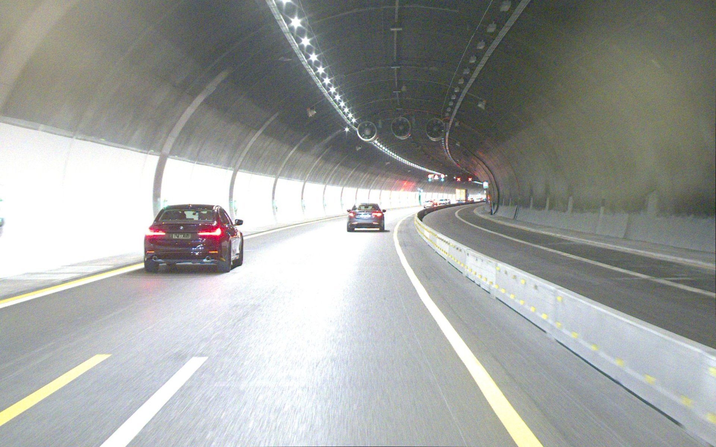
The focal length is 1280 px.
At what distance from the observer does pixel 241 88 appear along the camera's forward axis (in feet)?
154

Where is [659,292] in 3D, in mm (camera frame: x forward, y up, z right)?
(21103, -1214, 5022)

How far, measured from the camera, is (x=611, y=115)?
47719mm

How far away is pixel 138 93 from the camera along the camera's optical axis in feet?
110

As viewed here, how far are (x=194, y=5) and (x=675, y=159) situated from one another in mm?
17753

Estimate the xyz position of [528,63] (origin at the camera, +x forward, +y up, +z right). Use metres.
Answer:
(51.56, 6.24, 6.96)

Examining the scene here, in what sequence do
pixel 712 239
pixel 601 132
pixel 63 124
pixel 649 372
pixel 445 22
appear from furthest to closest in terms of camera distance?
1. pixel 601 132
2. pixel 445 22
3. pixel 712 239
4. pixel 63 124
5. pixel 649 372

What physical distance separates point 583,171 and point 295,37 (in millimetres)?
22240

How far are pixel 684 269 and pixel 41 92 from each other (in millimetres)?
14406

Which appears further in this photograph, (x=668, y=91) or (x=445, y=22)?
(x=445, y=22)

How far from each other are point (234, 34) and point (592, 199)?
2691 centimetres

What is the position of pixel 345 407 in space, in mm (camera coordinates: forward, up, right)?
(9566, -1402, -74)

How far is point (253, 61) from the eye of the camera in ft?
144

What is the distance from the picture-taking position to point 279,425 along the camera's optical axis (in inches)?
346

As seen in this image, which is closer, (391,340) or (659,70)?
(391,340)

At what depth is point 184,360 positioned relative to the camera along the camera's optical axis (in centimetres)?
1237

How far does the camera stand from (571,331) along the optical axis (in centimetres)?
1349

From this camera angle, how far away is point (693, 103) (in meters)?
35.9

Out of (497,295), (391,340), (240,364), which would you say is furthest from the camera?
(497,295)

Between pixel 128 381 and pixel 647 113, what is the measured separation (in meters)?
33.5

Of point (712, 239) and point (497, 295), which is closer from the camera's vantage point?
point (497, 295)

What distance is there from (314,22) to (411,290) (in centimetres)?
2282

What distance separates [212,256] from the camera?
25.2 meters
